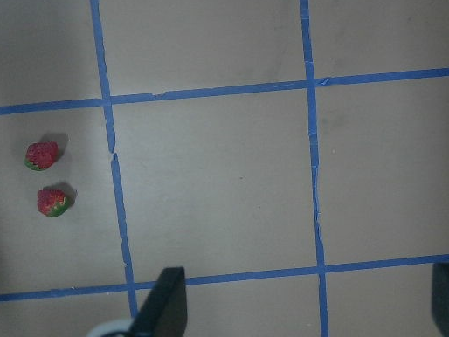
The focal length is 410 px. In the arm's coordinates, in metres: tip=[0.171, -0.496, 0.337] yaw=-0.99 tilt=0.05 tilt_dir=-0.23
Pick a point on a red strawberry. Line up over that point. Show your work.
Red strawberry: at (40, 158)
Going straight down, the gripper lands at: (278, 157)
Error right in the image ≈ -0.272 m
Error up in the image ≈ 0.011 m
Image right, in the arm's axes = (cos(yaw), sin(yaw)) = (cos(-0.99), sin(-0.99)) = (0.549, -0.836)
Image up, in the arm's axes = (-sin(yaw), cos(yaw)) = (0.836, 0.549)
Move = error right × image right + error up × image up = -0.272 × (0.549, -0.836) + 0.011 × (0.836, 0.549) = (-0.140, 0.233) m
Target = tip + move = (0.171, -0.496) + (-0.140, 0.233) = (0.031, -0.263) m
Length of the move = √((-0.140)² + 0.233²) = 0.272 m
Lined up already (within 0.02 m)? 0.272 ≥ 0.02, so no
